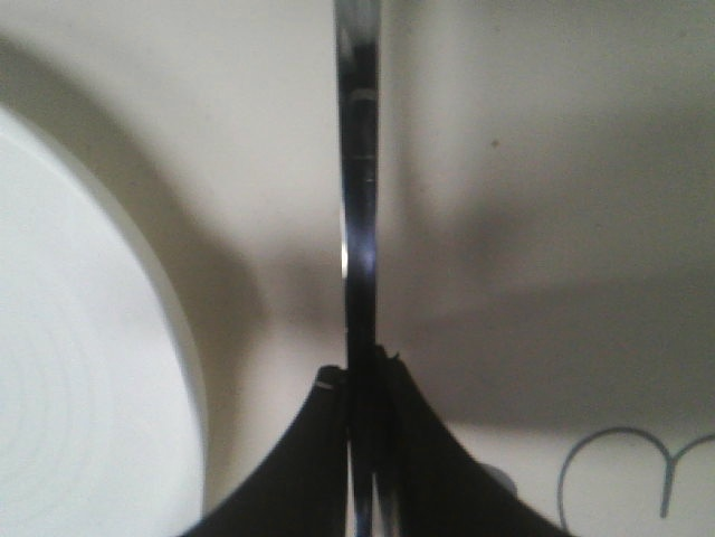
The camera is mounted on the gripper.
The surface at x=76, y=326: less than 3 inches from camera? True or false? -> False
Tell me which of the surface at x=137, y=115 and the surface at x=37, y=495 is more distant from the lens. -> The surface at x=37, y=495 lies farther out.
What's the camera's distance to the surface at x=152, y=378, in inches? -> About 5.6 inches from the camera.
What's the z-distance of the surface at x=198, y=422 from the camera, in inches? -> That's 5.5 inches.
